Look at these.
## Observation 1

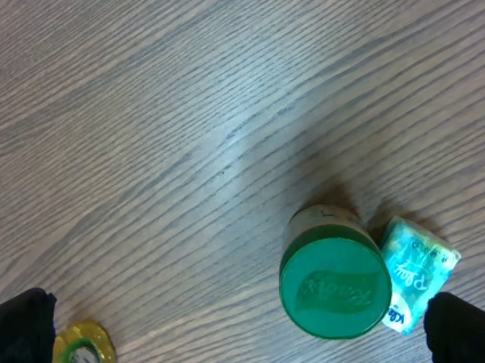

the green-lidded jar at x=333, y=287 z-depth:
21.5 cm
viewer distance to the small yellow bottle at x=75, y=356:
31.4 cm
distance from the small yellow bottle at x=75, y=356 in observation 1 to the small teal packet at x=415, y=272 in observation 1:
28.1 cm
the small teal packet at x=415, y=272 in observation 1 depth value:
26.4 cm
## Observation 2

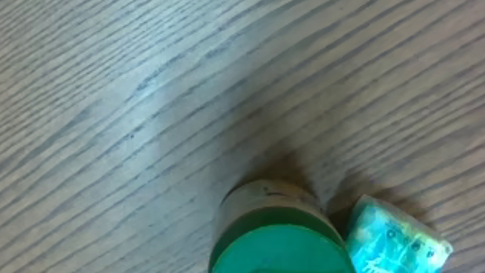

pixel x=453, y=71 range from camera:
29.1 cm
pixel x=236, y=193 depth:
28.4 cm
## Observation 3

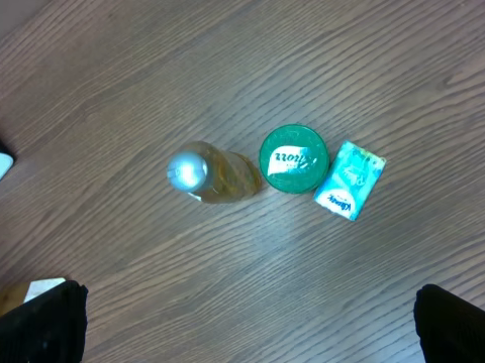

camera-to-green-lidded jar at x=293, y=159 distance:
29.5 cm
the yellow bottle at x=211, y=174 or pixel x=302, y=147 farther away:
Pixel x=302, y=147
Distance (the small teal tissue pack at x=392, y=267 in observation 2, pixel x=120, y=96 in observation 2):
17.7 cm
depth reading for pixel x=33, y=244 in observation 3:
46.7 cm
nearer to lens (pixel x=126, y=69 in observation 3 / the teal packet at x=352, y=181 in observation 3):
The teal packet at x=352, y=181 in observation 3
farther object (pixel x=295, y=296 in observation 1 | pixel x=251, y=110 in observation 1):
Pixel x=251, y=110 in observation 1
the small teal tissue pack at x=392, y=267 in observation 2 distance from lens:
28.1 cm
